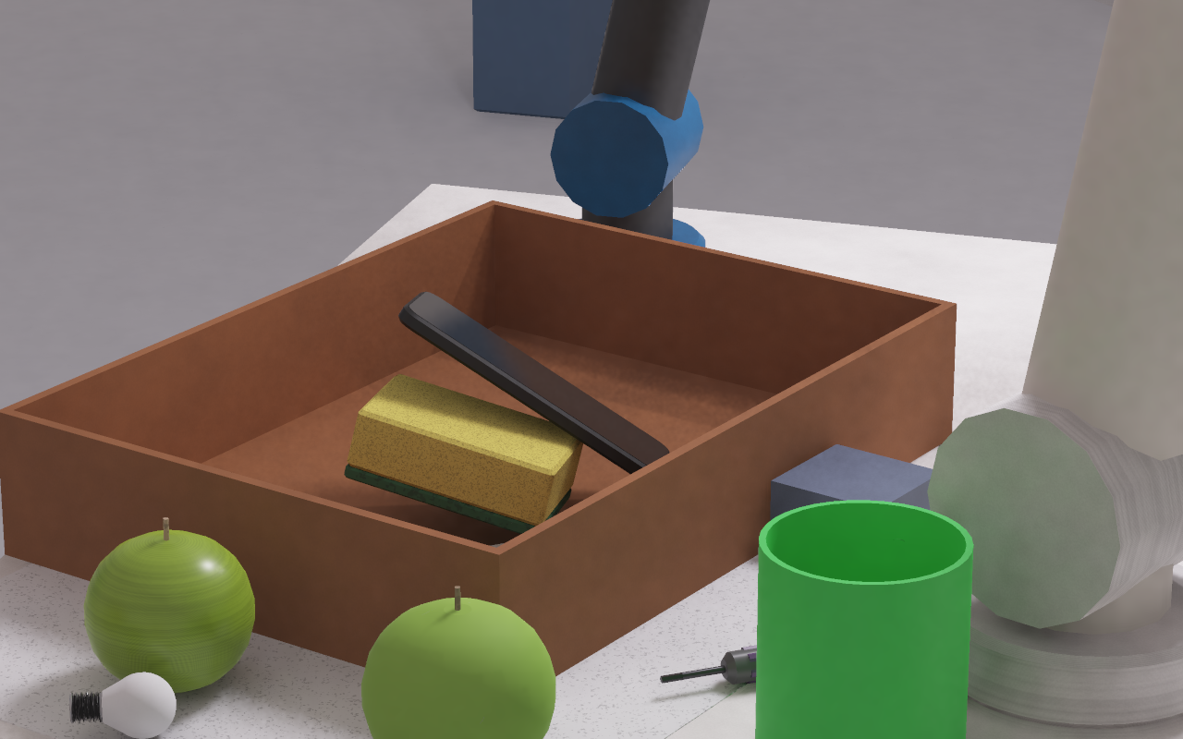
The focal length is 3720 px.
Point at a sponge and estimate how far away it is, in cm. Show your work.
Pixel: (463, 454)
Edges: (356, 420), (570, 489)
Size in pixels = sqrt((570 - 356)^2 + (489 - 420)^2) = 225 px
Physical size: about 11.0 cm
Depth = focal length * physical size / size in pixels = 3720 * 11.0 / 225 = 181.9 cm
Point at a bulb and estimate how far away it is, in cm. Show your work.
Pixel: (128, 706)
Edges: (69, 705), (176, 705)
Size in pixels = 176 - 69 = 107 px
Physical size: about 4.6 cm
Depth = focal length * physical size / size in pixels = 3720 * 4.6 / 107 = 159.9 cm
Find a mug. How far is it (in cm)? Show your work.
Pixel: (863, 630)
Edges: (757, 618), (969, 622)
Size in pixels = sqrt((969 - 757)^2 + (622 - 618)^2) = 212 px
Physical size: about 8.9 cm
Depth = focal length * physical size / size in pixels = 3720 * 8.9 / 212 = 156.2 cm
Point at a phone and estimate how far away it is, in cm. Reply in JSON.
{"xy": [530, 382], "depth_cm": 181.9}
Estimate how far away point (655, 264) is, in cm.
203.0
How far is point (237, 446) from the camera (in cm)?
193.6
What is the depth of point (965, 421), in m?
1.63
